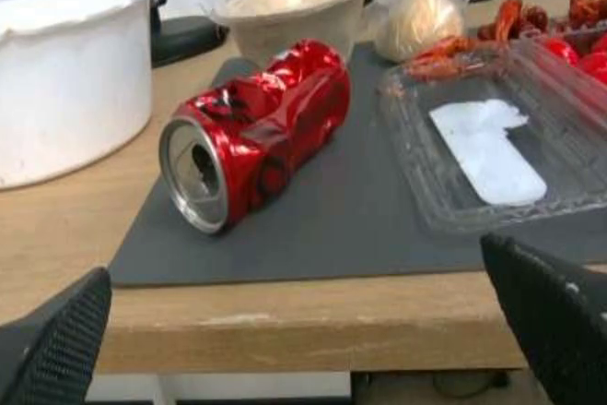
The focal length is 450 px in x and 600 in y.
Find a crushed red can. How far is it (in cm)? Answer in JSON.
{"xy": [233, 147], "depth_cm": 24.5}
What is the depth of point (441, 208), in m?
0.239
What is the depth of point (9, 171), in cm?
35.9
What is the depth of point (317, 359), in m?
0.215
